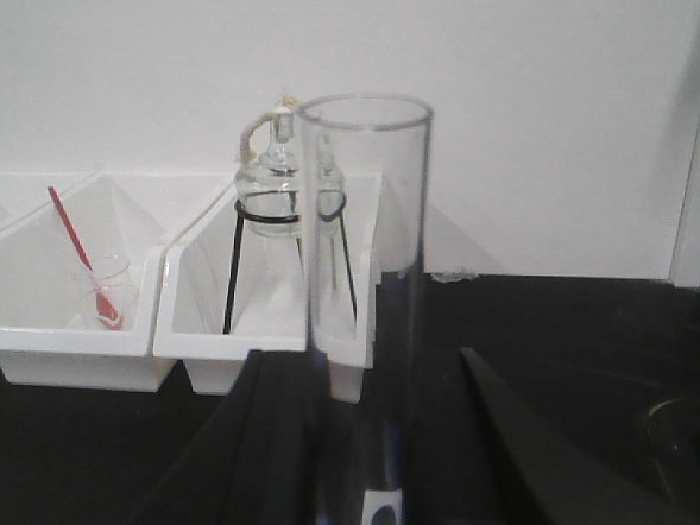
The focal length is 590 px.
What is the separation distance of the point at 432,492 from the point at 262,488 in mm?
22

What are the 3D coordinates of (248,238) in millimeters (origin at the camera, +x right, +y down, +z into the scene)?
(-93, -22, 545)

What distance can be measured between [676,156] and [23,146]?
65.9 cm

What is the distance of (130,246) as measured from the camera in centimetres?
63.8

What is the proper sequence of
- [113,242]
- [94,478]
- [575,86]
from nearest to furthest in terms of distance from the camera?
[94,478] < [575,86] < [113,242]

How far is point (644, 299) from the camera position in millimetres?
581

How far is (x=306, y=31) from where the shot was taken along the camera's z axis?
21.18 inches

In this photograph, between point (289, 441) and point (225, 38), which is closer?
point (289, 441)

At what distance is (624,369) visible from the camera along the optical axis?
1.600 ft

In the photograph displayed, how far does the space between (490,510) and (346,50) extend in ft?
1.699

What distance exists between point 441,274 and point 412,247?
53.1 centimetres

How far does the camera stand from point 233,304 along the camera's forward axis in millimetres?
536

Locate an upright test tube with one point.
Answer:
(366, 269)

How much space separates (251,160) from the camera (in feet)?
1.544

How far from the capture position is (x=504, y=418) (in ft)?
0.288

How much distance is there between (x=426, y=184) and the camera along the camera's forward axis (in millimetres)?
580

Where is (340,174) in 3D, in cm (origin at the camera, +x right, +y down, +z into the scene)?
(-0.2, -1.5, 9.8)

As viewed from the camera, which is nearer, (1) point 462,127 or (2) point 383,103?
(2) point 383,103
